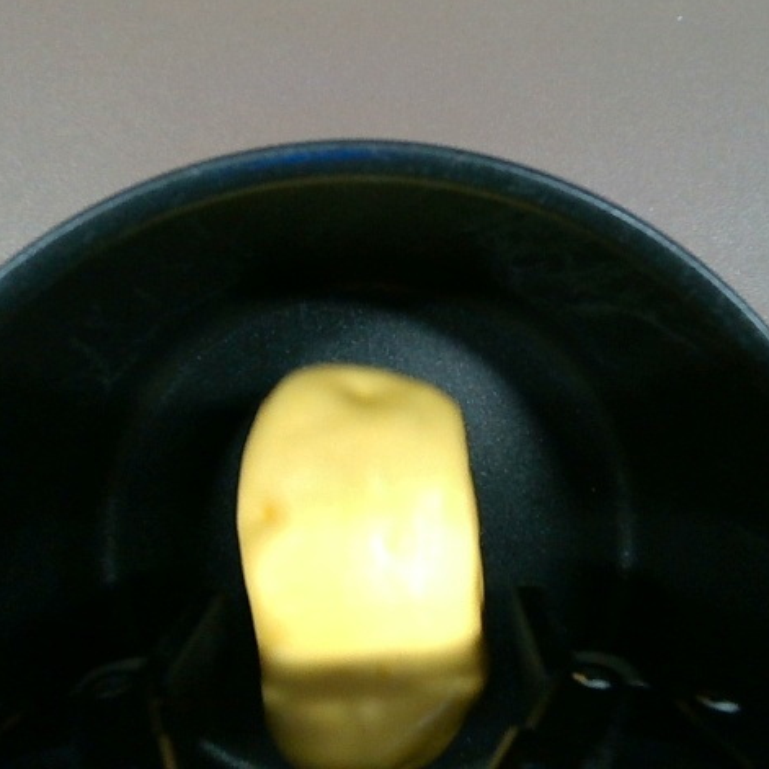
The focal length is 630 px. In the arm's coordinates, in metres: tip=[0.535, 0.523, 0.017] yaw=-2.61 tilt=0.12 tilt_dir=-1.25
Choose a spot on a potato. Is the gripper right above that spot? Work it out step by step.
Potato: pixel (358, 542)
Spot straight below the gripper: (370, 609)
Error right in the picture ~ -0.001 m
Error up in the picture ~ 0.026 m
Picture right, in the arm's axes = (cos(yaw), sin(yaw)) = (cos(-2.61), sin(-2.61)) = (-0.862, -0.507)
Picture up, in the arm's axes = (-sin(yaw), cos(yaw)) = (0.507, -0.862)
Move = error right * picture right + error up * picture up = -0.001 * (-0.862, -0.507) + 0.026 * (0.507, -0.862) = (0.014, -0.022) m
New position = tip + move = (0.535, 0.523) + (0.014, -0.022) = (0.549, 0.501) m
Distance to move = sqrt(0.014**2 + (-0.022)**2) = 0.026 m
Lined up (within 0.02 m)? 0.026 >= 0.02, so no
